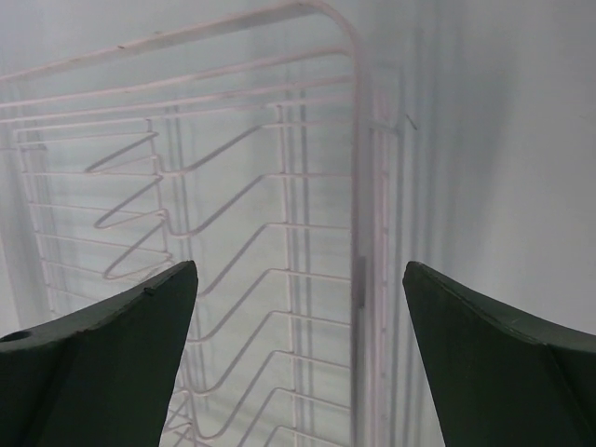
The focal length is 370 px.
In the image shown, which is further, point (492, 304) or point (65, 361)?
point (492, 304)

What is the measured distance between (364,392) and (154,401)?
17.8 centimetres

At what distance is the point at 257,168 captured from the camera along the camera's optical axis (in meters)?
0.254

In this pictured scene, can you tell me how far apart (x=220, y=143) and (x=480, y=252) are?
0.184 metres

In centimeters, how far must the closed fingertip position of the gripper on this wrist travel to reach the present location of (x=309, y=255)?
10.0

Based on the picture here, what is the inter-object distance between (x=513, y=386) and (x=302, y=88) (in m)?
0.197

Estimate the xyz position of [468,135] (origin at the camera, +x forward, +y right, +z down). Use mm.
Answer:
(191, 88, -44)

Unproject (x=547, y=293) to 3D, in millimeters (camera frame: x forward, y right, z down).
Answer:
(188, 128, 38)

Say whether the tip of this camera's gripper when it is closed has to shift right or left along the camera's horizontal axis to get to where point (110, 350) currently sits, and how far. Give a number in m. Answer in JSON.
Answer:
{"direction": "left", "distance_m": 0.043}

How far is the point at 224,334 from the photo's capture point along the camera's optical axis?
302mm

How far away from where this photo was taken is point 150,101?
0.288 meters

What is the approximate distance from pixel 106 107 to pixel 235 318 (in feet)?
0.678

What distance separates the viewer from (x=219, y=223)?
0.920ft

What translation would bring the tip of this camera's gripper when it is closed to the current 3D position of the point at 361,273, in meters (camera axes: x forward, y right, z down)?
(0.084, 0.040, 0.016)

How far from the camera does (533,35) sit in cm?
17.0

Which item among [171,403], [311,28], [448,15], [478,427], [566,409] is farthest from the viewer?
[171,403]

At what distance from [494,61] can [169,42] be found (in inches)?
8.55

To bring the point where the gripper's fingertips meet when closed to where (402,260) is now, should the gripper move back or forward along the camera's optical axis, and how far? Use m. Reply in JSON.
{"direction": "forward", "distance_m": 0.070}

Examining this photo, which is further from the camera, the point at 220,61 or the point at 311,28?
the point at 220,61

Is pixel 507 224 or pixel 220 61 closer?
pixel 507 224

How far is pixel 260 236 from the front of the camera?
0.265 m

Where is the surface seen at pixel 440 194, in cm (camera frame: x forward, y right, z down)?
(20.3, 7.7, -1.5)

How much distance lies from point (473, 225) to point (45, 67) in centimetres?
38.7

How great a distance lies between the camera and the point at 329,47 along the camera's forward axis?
21.2 cm

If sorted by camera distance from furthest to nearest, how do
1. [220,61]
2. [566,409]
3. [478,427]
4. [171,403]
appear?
[171,403] → [220,61] → [478,427] → [566,409]

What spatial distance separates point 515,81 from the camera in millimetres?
177

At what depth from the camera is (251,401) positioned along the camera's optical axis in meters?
0.304
